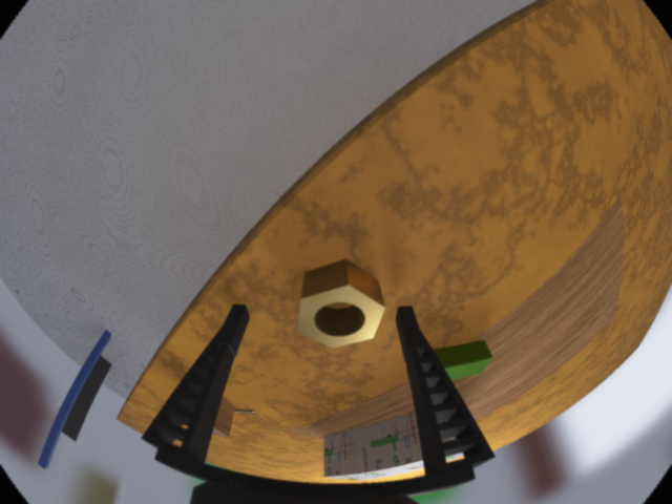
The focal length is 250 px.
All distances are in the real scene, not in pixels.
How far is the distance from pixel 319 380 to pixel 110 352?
270.9 cm

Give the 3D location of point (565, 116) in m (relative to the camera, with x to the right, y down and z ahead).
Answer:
(0.121, -0.072, 0.075)

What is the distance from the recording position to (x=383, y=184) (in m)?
0.100

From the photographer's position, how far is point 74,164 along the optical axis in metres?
0.684

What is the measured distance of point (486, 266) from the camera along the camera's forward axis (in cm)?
12.4

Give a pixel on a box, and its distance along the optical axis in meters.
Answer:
[376,450], 0.214 meters

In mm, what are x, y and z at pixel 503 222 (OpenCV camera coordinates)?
(88, -16, 109)

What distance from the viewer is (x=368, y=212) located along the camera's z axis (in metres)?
0.107

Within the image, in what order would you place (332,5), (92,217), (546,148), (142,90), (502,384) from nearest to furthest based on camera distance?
(546,148)
(502,384)
(332,5)
(142,90)
(92,217)

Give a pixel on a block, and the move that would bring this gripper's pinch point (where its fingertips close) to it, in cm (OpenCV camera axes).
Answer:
[464,359], offset (10.0, 4.3, 1.9)

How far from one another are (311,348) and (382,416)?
0.516 ft

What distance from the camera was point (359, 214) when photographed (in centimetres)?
10.7

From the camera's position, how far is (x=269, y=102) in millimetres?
679

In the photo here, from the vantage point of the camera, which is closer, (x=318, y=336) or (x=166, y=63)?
(x=318, y=336)

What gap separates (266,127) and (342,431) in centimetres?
82.7

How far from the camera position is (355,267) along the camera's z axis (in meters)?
0.119

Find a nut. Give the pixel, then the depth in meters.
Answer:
(340,288), 0.103 meters

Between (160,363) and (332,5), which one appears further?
(332,5)

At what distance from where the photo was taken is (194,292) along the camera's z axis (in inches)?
43.12

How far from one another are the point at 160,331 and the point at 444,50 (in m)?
2.061
